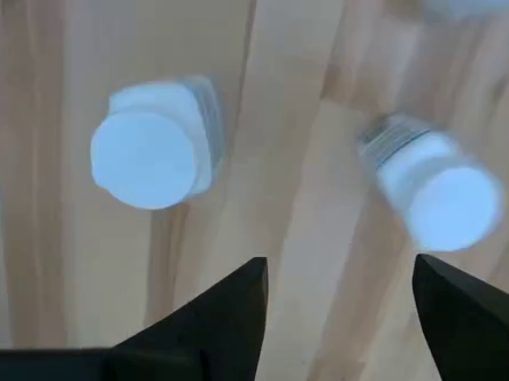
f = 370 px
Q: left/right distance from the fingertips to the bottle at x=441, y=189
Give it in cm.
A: That's 4.4 cm to the right.
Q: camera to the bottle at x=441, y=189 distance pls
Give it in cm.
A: I'd estimate 15.1 cm.
